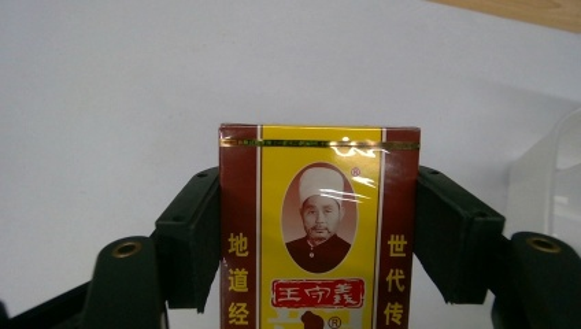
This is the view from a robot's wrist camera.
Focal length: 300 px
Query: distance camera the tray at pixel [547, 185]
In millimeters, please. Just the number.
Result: 146
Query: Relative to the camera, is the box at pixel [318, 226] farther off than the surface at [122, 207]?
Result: no
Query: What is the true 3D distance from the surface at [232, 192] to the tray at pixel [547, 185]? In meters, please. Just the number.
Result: 0.156
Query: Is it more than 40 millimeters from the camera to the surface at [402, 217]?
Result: yes
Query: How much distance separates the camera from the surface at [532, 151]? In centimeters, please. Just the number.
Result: 16.9
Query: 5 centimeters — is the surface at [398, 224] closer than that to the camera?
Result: no
